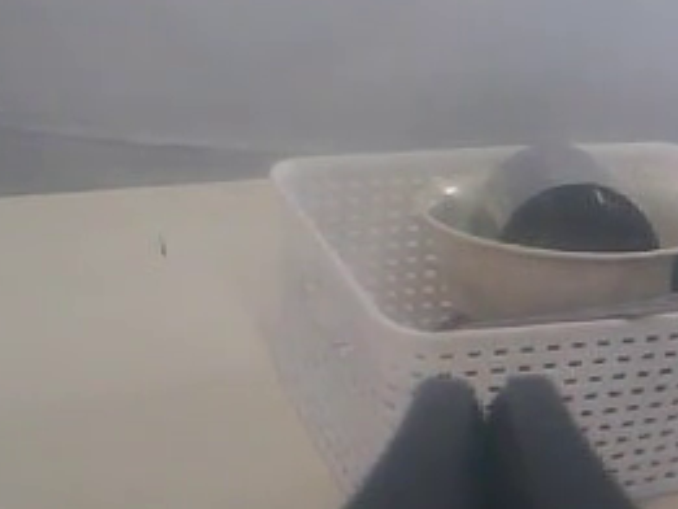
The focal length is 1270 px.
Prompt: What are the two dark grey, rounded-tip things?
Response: The gripper's fingers

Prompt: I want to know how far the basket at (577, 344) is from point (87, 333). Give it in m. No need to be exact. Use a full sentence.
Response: The basket at (577, 344) and point (87, 333) sit about 0.23m from each other.

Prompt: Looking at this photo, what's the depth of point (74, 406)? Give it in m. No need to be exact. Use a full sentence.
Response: The camera depth at point (74, 406) is 0.54m.

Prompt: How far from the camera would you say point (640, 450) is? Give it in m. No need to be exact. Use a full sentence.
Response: The camera is separated from point (640, 450) by 0.51m.

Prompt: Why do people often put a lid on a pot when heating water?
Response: To make it boil faster

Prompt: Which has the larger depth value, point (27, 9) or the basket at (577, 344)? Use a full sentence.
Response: Of point (27, 9) and the basket at (577, 344), the one with the larger depth is point (27, 9).

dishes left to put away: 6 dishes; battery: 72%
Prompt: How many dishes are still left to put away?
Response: There are 6 dishes left to put away.

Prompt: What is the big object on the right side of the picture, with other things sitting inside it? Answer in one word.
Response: Basket

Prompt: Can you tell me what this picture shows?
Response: A gripper with two dark fingers is in front of a white perforated plastic basket holding a metallic bowl-like container with a round black object, all on a pale surface.

